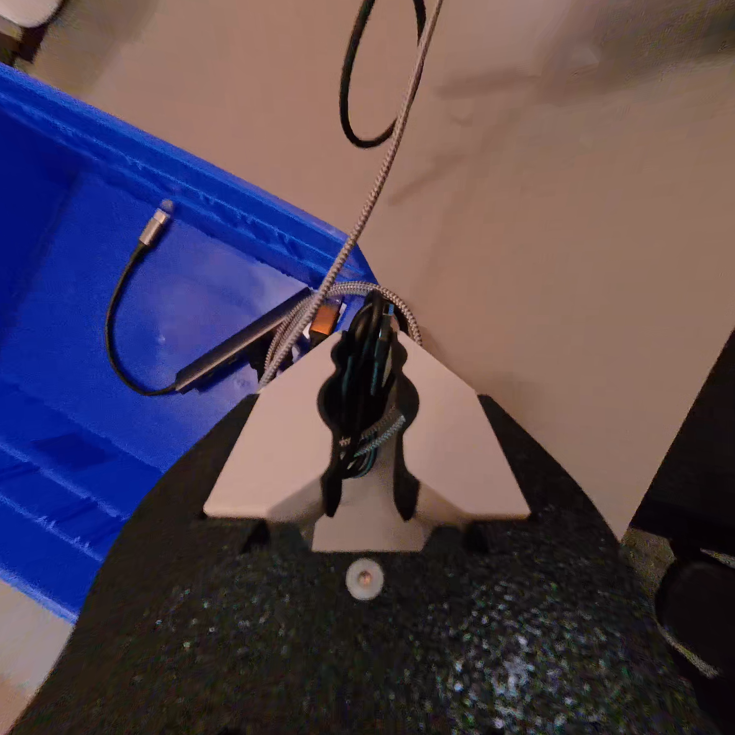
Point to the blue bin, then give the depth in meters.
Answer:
(60, 437), 0.227 meters

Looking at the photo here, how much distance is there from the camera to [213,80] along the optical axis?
24.5cm

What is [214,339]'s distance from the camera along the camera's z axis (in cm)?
24.4

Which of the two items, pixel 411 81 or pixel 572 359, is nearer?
pixel 411 81

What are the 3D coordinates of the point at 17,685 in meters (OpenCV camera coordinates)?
(-0.287, 0.261, 0.253)

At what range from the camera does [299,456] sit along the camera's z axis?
76 millimetres

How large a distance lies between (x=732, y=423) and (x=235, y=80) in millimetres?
504

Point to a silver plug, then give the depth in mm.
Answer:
(153, 230), 241 mm

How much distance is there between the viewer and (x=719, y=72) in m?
0.21

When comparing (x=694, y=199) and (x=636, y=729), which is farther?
(x=694, y=199)

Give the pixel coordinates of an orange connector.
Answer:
[324, 318]

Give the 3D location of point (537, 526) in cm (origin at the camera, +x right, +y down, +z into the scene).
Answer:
(3.4, 3.2, 6.2)

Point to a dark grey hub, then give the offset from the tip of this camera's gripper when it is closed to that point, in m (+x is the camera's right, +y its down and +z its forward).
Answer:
[238, 350], offset (-0.093, 0.002, 0.069)

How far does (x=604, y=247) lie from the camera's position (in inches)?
8.68

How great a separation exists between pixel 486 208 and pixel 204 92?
241 millimetres

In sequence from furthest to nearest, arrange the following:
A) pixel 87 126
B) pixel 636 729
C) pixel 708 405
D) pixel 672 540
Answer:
pixel 672 540
pixel 708 405
pixel 87 126
pixel 636 729

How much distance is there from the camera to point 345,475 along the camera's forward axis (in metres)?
0.17

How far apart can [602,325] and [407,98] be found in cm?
19.4

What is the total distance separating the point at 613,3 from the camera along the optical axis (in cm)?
21.9

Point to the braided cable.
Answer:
(382, 178)

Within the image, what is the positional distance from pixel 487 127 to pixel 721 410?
0.31 m

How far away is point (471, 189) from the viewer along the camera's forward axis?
0.750 ft
